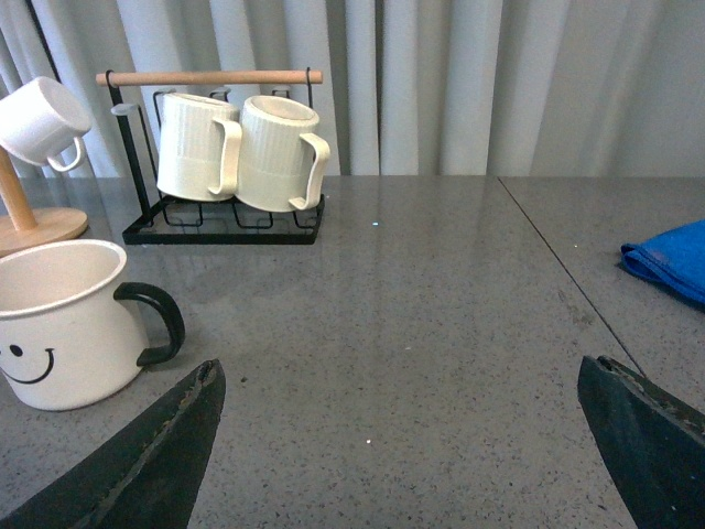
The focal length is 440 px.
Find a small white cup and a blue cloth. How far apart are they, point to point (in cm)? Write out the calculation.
Small white cup: at (42, 118), depth ≈ 44.6 cm
Blue cloth: at (672, 258), depth ≈ 41.3 cm
Difference across the image ≈ 64.0 cm
Depth difference = 44.6 − 41.3 = 3.3 cm
Straight-line distance = √(difference across the image² + depth difference²) = √(64.0² + 3.3²) = 64.1 cm
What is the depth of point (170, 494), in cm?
7.6
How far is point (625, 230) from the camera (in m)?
0.534
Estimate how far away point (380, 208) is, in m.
0.604
